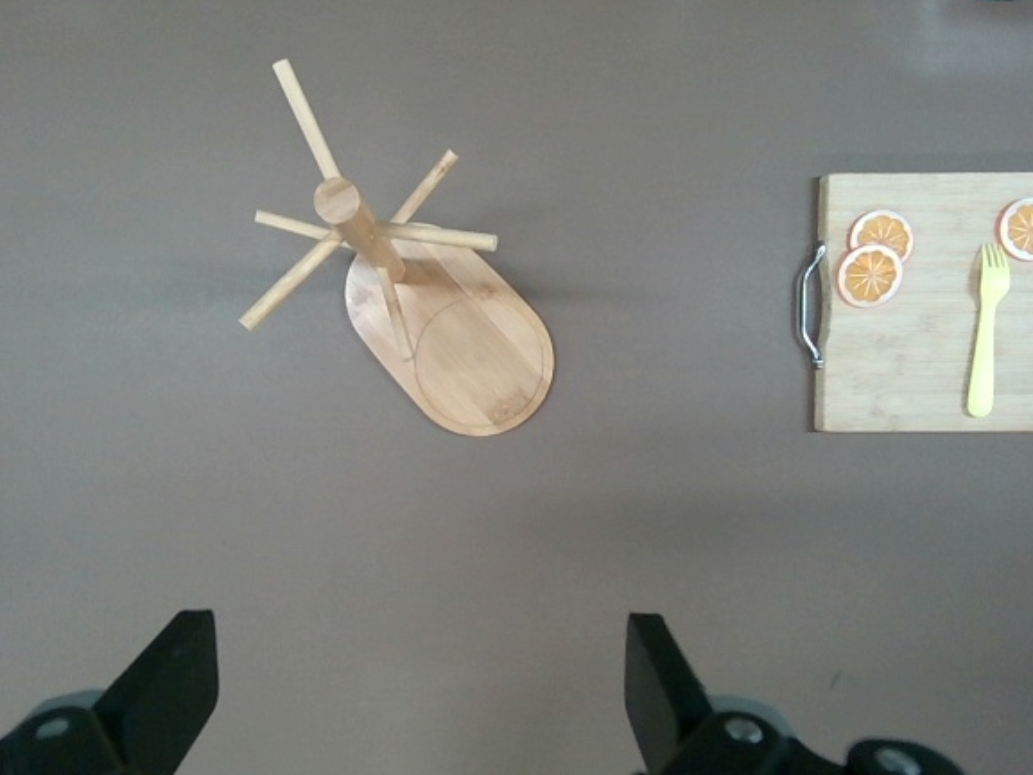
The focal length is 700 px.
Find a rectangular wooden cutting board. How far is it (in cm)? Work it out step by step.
Location: (895, 370)
Edge pixels: (923, 174), (923, 429)
Span in the image = 429 − 174 = 255 px
Real span ≈ 23.5 cm
Depth = focal length × real span ÷ span in the image = 700 × 23.5 ÷ 255 = 64.5 cm
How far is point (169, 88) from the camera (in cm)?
64.3
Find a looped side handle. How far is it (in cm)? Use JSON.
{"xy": [820, 253], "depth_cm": 64.0}
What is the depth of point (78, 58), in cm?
64.2
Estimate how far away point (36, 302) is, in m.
0.65
